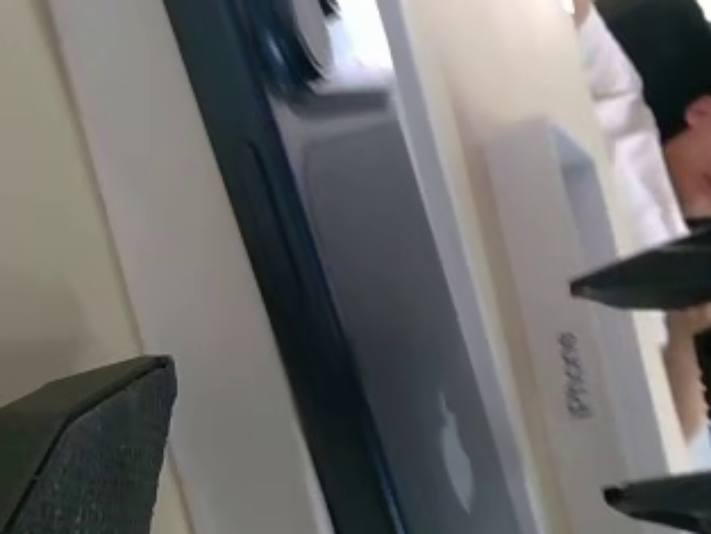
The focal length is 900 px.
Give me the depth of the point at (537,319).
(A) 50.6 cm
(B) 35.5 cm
B
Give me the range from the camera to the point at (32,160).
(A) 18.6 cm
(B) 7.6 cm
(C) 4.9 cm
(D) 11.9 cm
D
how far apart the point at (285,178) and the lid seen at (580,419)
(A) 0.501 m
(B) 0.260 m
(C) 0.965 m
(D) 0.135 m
B
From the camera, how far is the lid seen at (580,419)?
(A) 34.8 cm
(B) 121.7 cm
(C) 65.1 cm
A
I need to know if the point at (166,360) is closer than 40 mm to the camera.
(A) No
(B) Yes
A
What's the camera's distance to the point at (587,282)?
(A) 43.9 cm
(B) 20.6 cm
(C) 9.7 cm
B
